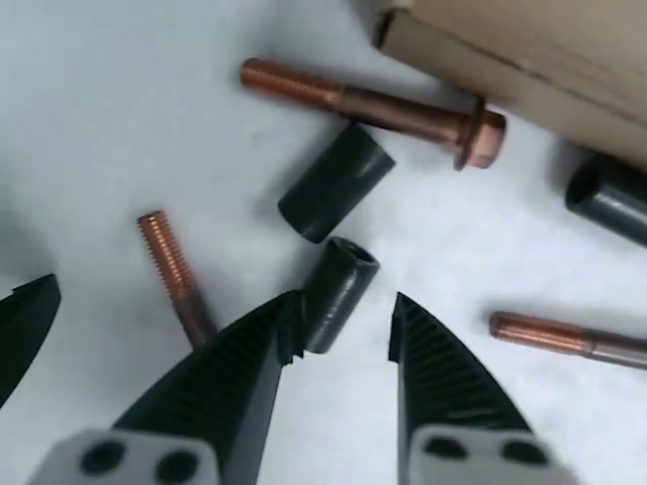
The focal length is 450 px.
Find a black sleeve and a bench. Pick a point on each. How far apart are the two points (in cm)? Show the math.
Black sleeve: at (340, 287), depth ≈ 13.7 cm
Bench: at (121, 121), depth ≈ 14.4 cm
Difference across the image ≈ 8.6 cm
Depth difference = 14.4 − 13.7 = 0.7 cm
Distance = √(difference across the image² + depth difference²) = √(8.6² + 0.7²) = 8.6 cm
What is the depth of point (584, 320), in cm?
15.1
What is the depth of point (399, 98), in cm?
12.8
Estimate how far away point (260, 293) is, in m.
0.156
